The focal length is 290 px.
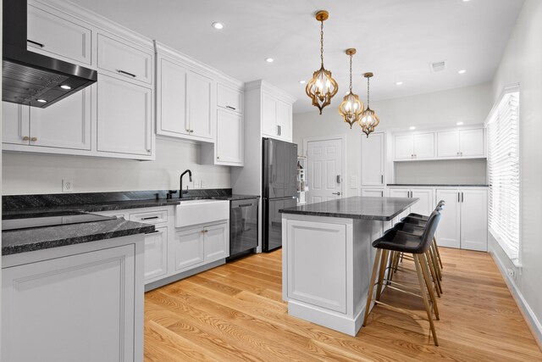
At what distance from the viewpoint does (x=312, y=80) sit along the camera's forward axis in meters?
2.65

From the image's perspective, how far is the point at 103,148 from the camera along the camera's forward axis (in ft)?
9.16

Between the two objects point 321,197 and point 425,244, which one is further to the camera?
point 321,197

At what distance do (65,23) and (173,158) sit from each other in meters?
1.77

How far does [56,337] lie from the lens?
1102mm

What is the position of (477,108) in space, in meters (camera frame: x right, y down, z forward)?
(3.32, -1.16, 4.68)

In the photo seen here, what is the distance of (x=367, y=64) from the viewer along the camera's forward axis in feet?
12.7

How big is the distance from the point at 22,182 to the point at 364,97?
5.07 metres

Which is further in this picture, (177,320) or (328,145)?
(328,145)

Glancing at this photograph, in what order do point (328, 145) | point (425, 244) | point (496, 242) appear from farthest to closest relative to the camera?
point (328, 145) → point (496, 242) → point (425, 244)

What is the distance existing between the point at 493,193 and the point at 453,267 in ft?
3.99

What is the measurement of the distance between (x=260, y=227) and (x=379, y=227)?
2026 mm

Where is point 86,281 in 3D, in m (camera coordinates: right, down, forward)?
(-0.74, 0.40, 1.17)

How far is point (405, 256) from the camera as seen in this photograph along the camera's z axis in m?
3.48

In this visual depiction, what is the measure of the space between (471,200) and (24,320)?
535 centimetres

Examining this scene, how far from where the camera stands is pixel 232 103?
4.37 metres

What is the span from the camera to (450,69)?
4.03 metres

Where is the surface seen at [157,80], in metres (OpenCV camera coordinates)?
(-1.28, -1.12, 3.27)

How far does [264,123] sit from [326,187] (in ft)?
7.66

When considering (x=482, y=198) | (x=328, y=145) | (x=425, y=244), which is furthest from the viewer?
(x=328, y=145)

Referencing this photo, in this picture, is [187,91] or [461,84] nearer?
[187,91]

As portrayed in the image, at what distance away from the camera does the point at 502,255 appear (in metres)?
3.39

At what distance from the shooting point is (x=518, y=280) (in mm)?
2637
